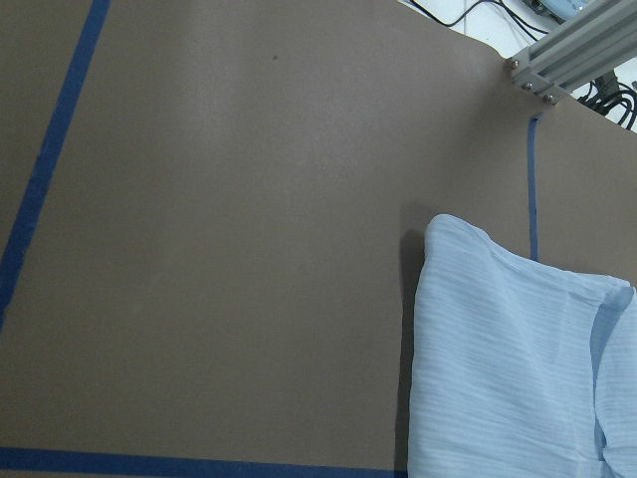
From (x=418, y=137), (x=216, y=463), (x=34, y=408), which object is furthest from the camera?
(x=418, y=137)

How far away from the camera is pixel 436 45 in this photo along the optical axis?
1.447 ft

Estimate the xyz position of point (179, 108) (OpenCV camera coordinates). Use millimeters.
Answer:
(-92, -88, 306)

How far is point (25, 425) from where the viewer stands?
0.23 meters

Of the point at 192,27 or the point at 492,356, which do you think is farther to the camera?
the point at 492,356

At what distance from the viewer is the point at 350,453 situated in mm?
301

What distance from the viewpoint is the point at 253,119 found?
1.081ft

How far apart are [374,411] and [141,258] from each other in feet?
0.60

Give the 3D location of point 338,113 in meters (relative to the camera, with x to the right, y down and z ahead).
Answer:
(0.016, -0.102, 0.367)

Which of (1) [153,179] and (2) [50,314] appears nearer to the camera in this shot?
(2) [50,314]

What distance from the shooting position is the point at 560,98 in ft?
1.61

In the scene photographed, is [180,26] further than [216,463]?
Yes

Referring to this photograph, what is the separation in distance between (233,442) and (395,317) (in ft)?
0.47

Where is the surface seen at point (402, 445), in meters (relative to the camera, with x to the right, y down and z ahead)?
(0.058, 0.142, 0.321)

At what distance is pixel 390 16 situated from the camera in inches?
16.62

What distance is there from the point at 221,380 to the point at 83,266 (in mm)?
102

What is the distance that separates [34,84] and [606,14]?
1.447 feet

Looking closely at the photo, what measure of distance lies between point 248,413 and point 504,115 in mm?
372

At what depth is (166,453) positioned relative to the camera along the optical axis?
0.25 m

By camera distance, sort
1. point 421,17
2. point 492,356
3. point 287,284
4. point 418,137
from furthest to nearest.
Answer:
point 421,17, point 418,137, point 492,356, point 287,284

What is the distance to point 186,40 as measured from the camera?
32.1cm

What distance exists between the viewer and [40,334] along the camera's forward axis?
9.42 inches

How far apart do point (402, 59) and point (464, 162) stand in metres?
0.11
